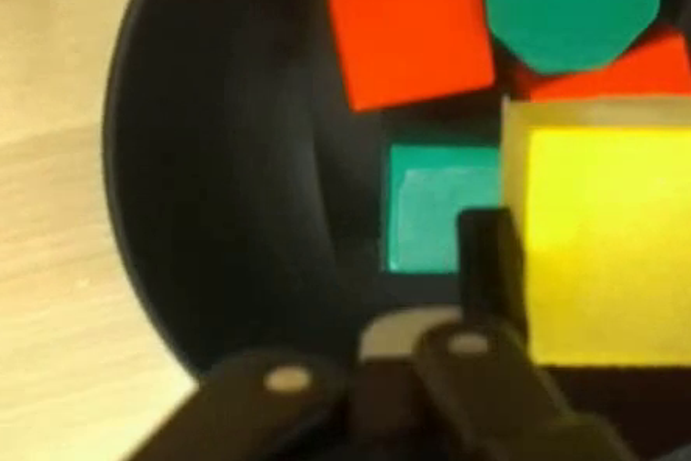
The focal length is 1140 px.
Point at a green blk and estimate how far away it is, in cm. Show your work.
Pixel: (430, 211)
Edges: (442, 144), (442, 274)
Size in the image = 274 − 144 = 130 px
Physical size ≈ 3.3 cm
Distance = focal length × physical size / size in the image = 1140 × 3.3 / 130 = 28.9 cm
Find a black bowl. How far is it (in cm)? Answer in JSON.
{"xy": [224, 100], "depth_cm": 25.6}
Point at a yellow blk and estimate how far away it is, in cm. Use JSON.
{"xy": [676, 242], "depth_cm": 15.0}
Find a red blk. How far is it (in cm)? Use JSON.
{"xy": [649, 66], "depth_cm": 25.1}
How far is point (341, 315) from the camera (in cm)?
29.4
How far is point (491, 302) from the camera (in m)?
0.138
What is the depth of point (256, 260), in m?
0.272
